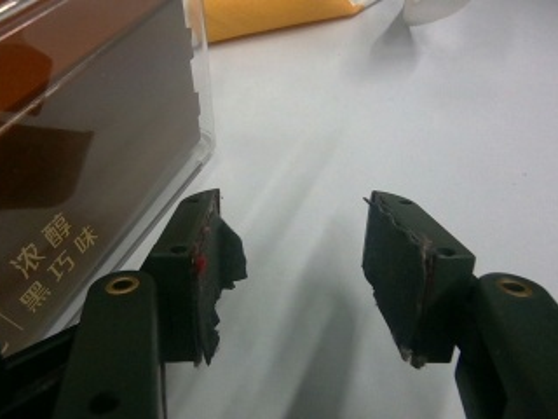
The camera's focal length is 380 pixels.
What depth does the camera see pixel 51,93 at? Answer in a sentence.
From the lens, pixel 51,93 is about 2.9 inches away.
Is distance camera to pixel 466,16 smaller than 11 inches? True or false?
true
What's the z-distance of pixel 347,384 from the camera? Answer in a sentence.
From where the picture was taken, pixel 347,384 is about 4.1 inches away.
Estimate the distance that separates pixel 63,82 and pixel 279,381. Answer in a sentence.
The vector from pixel 63,82 to pixel 279,381 has a length of 3.5 inches.
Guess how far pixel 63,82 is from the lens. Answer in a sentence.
Pixel 63,82 sits 3.0 inches from the camera.
